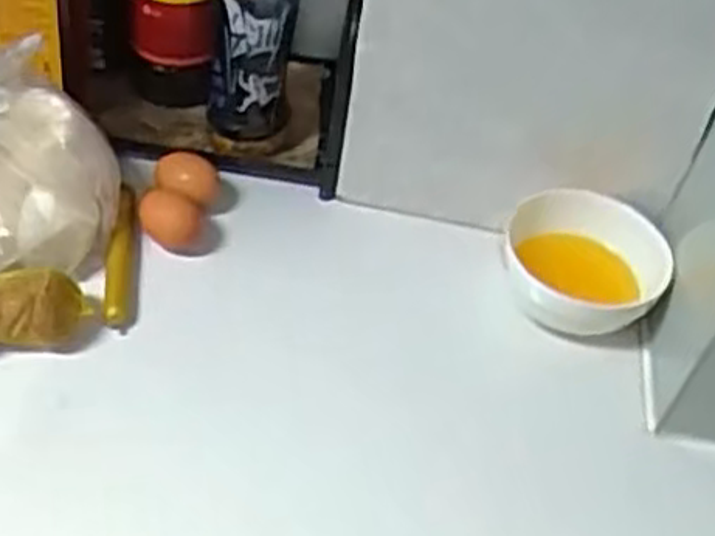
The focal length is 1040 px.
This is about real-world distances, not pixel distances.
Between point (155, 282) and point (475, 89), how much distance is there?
0.273m

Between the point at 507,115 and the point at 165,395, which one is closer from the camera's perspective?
the point at 165,395

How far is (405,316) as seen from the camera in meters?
0.777

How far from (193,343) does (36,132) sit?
0.186 meters

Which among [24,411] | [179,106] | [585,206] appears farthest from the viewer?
[179,106]

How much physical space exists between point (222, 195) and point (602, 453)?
341 mm

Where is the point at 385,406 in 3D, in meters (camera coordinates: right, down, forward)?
(0.018, 0.097, 0.730)

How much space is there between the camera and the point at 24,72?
0.755m

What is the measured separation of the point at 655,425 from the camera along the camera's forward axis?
729mm

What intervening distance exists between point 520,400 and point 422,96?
0.761ft

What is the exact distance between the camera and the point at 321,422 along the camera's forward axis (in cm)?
71.8

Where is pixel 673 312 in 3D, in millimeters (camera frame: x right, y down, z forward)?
(214, 32, 756)

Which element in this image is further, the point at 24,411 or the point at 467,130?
the point at 467,130

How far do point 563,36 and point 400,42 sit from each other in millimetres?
110

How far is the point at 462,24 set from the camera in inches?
29.46

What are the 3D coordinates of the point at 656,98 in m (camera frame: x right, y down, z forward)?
(0.205, -0.117, 0.775)

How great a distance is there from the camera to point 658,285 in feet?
2.531

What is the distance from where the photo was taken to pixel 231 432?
27.62 inches

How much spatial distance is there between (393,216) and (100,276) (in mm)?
237

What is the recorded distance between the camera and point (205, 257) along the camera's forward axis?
2.617 ft

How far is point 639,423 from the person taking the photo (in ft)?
2.398

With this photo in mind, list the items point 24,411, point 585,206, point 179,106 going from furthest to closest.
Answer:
1. point 179,106
2. point 585,206
3. point 24,411
